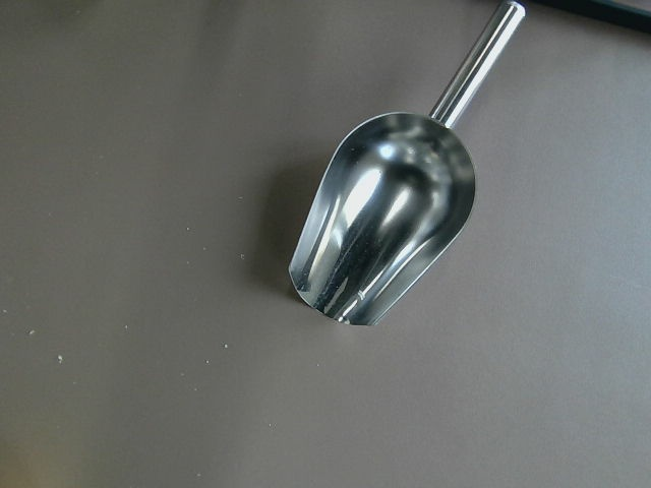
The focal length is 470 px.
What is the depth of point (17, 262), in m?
0.331
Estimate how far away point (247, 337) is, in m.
0.331
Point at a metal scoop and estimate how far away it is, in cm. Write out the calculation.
Pixel: (394, 198)
Edges: (357, 127), (474, 185)
Size in the image = sqrt((474 - 357)^2 + (185 - 127)^2) = 131 px
Physical size: about 8.6 cm
Depth = focal length * physical size / size in the image = 470 * 8.6 / 131 = 30.9 cm
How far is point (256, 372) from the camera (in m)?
0.329
